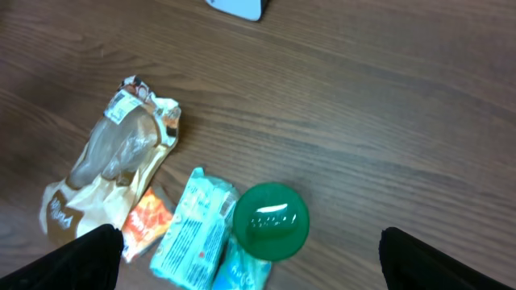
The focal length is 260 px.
(1) gripper has to go right for the orange packet at pixel (x=149, y=217)?
a: Yes
b: No
Solution: b
(2) Am I to the right of the teal packet at pixel (x=243, y=275), meaning I should slide left?
a: No
b: Yes
Solution: b
(3) From the end effector's own viewpoint, up or down to point at the teal packet at pixel (x=243, y=275)?
a: down
b: up
Solution: a
